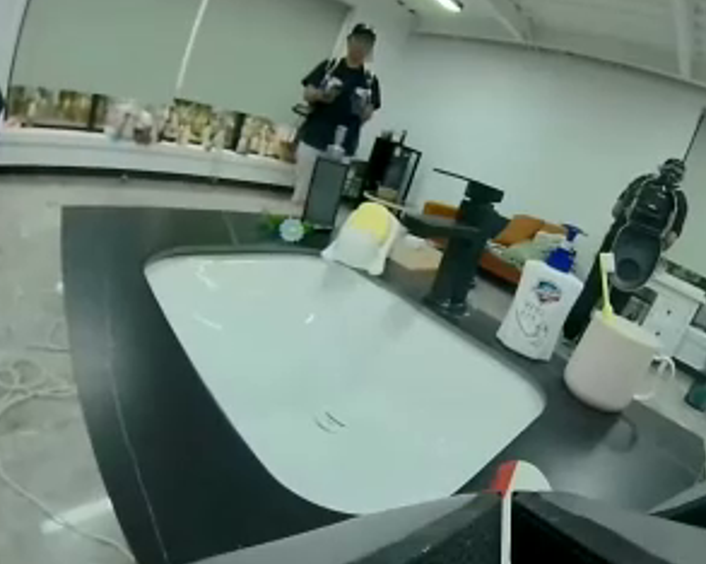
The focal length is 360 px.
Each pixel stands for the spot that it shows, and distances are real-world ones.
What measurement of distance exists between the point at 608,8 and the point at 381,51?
3.03 metres

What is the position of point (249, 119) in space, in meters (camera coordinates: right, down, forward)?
(-1.303, -1.901, 4.436)

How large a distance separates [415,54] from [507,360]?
5.43m

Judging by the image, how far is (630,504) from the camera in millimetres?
187

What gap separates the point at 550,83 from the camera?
340.0 centimetres

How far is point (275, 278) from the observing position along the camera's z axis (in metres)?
0.49

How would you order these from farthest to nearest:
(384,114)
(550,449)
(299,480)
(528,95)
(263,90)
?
(384,114), (263,90), (528,95), (550,449), (299,480)

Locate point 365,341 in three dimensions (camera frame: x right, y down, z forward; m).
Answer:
(0.011, 0.062, 0.389)

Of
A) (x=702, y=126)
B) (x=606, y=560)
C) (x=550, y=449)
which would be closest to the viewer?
(x=606, y=560)

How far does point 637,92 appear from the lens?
8.947 feet

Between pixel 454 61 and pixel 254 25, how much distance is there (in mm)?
2418

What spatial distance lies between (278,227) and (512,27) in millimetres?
4162

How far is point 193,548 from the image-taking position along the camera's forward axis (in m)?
0.15

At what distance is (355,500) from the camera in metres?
0.20

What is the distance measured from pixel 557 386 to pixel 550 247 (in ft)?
10.28

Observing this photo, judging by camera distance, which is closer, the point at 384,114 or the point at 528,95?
the point at 528,95

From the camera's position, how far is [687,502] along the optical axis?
0.352 feet

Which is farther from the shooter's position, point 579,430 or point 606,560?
point 579,430

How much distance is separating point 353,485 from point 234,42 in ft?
15.82

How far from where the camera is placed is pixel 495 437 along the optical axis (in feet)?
0.86

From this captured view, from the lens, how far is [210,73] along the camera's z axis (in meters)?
3.97

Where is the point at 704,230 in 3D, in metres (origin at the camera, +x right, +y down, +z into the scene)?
(3.243, -0.606, 2.359)
